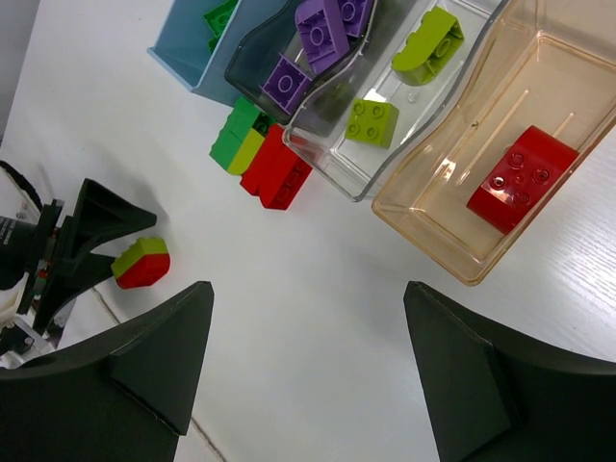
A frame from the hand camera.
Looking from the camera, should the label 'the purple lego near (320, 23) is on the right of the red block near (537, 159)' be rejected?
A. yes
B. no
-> A.
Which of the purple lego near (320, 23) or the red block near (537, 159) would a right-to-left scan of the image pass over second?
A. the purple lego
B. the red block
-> A.
